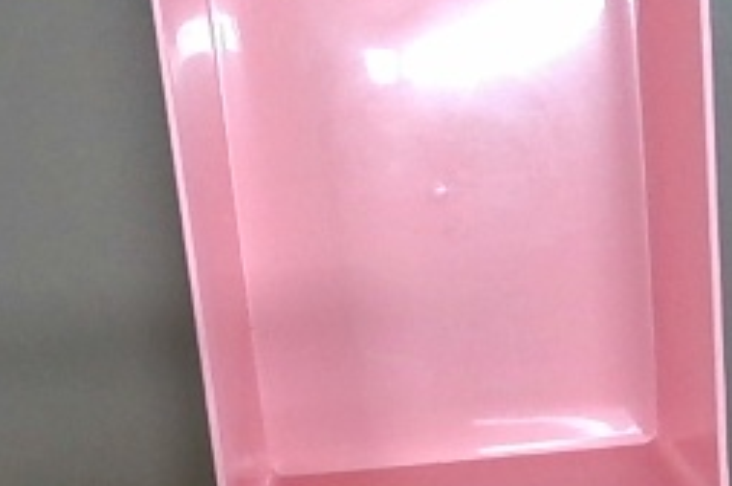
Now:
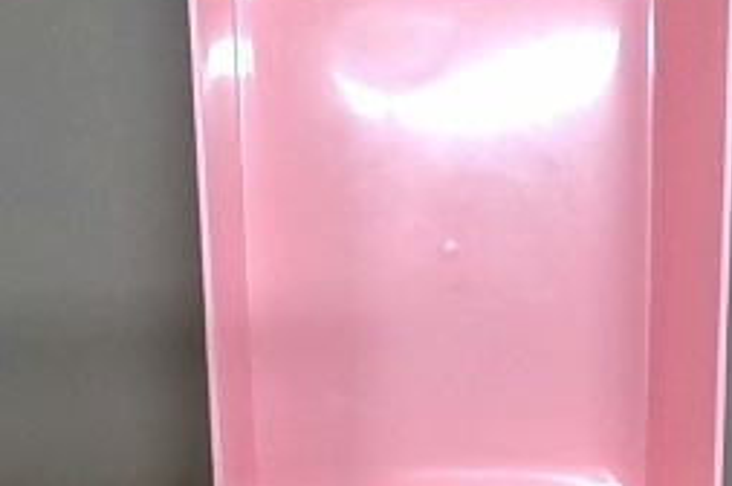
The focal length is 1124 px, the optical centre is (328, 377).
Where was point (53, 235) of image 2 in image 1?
[44, 210]
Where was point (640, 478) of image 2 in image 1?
[652, 413]
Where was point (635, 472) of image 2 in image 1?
[645, 407]
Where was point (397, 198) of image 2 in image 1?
[383, 145]
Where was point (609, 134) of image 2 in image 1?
[593, 63]
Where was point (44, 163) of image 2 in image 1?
[30, 138]
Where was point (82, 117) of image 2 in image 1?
[62, 89]
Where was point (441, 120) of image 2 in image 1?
[420, 62]
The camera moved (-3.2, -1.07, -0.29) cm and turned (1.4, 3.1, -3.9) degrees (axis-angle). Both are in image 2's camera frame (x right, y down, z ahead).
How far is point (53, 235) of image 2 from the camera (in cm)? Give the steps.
Match in image 1: (44, 210)
Lens distortion: small
With the camera's turn undone = (44, 210) rotated by (-1.4, -3.1, 3.9) degrees = (-9, 214)
Disparity in x = -9 − 53 = -62 px
Pixels from centre = -9 − 328 = -337 px
Depth = (focal length × move right − pixels from centre × move ahead) / disparity = (1124 × (-3.2) − (-337) × (-0.29)) / (-62) = (-3596.8 − 97.73) / (-62) = -3694.53 / (-62) = 59.6 cm
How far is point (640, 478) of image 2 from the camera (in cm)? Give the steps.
Match in image 1: (652, 413)
Lens distortion: small
With the camera's turn undone = (652, 413) rotated by (-1.4, -3.1, 3.9) degrees = (583, 459)
Disparity in x = 583 − 640 = -57 px
Pixels from centre = 583 − 328 = 255 px
Depth = (focal length × move right − pixels from centre × move ahead) / disparity = (1124 × (-3.2) − 255 × (-0.29)) / (-57) = (-3596.8 − (-73.95)) / (-57) = -3522.85 / (-57) = 61.8 cm
